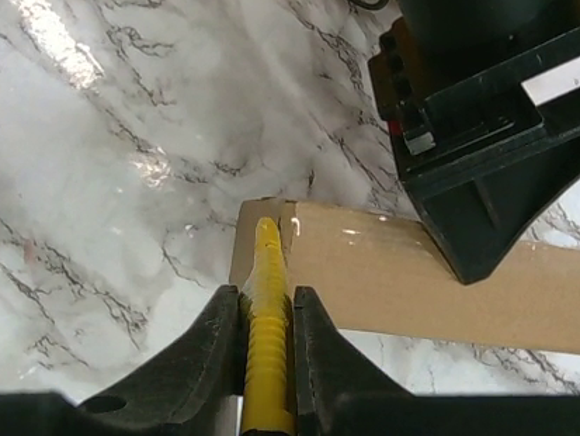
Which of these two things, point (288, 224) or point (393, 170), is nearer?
point (288, 224)

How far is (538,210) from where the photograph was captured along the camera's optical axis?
214mm

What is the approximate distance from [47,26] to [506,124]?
0.241 meters

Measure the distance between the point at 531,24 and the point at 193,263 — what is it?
207mm

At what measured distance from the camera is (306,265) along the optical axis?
231 mm

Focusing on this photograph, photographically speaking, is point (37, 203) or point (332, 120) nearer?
point (37, 203)

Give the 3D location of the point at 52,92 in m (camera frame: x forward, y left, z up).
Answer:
(0.293, 0.126, 0.067)

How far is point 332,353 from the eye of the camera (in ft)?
0.319

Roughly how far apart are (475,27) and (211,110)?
0.173m

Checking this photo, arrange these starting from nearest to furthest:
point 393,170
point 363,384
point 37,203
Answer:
point 363,384, point 37,203, point 393,170

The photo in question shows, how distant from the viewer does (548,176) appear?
0.205m

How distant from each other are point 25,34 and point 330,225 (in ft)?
0.639

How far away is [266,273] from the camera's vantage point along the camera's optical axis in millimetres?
146

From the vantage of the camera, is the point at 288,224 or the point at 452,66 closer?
the point at 452,66

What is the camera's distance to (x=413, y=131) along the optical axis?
0.618ft

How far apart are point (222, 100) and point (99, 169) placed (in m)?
0.079

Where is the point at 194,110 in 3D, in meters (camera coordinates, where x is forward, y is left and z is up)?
(0.315, 0.054, 0.061)

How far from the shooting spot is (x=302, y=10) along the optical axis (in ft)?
1.106

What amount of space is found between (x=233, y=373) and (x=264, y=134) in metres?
0.233

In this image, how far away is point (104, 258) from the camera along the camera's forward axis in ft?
0.974

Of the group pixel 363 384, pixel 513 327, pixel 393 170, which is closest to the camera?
pixel 363 384

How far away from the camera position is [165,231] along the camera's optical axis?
1.007 feet

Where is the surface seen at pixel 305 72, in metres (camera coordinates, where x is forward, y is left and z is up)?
(0.336, -0.009, 0.088)
